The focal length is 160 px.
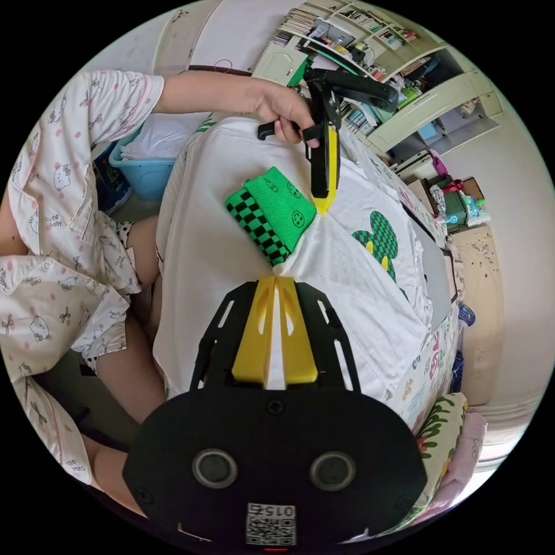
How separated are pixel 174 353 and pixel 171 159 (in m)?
0.737

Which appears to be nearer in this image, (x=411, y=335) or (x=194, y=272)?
(x=194, y=272)

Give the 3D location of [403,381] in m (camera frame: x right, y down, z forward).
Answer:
(0.432, 0.344, 0.395)

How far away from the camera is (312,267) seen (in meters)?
0.277

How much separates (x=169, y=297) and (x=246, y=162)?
273 mm

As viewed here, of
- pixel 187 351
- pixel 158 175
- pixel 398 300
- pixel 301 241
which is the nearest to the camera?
pixel 187 351

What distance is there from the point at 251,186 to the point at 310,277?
0.172 meters

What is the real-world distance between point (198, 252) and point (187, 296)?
6.0 centimetres

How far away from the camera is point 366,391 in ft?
0.969

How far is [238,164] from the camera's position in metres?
0.255

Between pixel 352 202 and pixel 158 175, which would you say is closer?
pixel 352 202

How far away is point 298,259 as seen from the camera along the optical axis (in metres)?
0.266

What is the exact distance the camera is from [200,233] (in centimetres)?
21.0

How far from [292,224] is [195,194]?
164mm

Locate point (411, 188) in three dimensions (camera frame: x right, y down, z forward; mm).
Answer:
(1930, -1334, 1640)

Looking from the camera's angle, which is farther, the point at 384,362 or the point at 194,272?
the point at 384,362

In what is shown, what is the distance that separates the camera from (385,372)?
1.038 feet

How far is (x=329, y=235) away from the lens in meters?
0.307

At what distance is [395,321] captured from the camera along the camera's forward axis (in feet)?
1.167

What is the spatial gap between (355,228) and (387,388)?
42.9 centimetres

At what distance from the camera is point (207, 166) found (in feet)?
0.766

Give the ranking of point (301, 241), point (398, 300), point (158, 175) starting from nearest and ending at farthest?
1. point (301, 241)
2. point (398, 300)
3. point (158, 175)

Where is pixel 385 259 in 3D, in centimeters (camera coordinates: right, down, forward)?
(31.0, -6.2, 40.4)
